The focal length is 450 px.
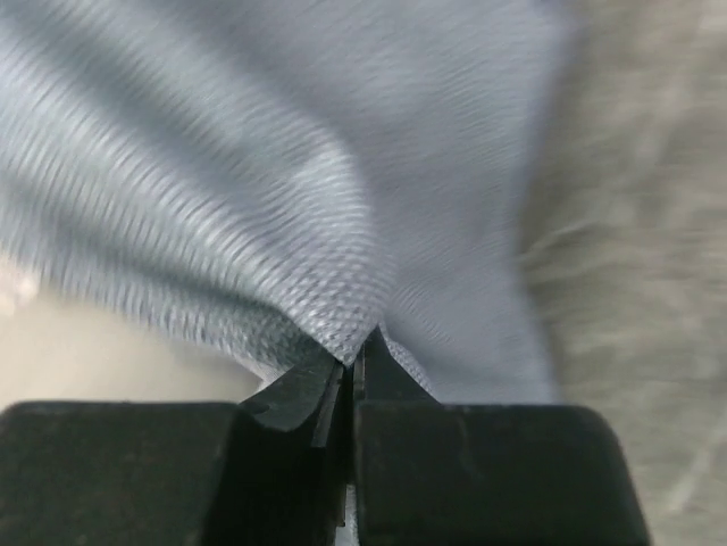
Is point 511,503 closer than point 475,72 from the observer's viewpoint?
Yes

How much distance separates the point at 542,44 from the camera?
29.4cm

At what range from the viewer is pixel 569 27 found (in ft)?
0.99

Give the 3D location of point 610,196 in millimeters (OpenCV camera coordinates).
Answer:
(156, -49, 291)

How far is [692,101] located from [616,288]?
12.9cm

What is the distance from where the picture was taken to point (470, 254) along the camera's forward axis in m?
0.29

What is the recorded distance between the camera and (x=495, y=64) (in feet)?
0.92

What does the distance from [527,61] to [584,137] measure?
6.3 cm

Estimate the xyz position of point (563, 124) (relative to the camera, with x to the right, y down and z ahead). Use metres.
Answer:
(0.131, -0.100, 0.303)

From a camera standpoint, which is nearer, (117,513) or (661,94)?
(117,513)

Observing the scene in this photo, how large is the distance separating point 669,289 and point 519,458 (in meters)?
0.30

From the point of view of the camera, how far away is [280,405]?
0.08m

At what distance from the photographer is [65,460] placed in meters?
0.03

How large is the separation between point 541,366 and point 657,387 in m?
0.07

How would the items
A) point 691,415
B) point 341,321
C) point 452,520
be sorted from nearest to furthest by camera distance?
point 452,520, point 341,321, point 691,415

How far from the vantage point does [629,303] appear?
0.928 feet

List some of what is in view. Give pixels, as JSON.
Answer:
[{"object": "pillowcase", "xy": [285, 171]}]

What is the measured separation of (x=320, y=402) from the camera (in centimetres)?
8.0
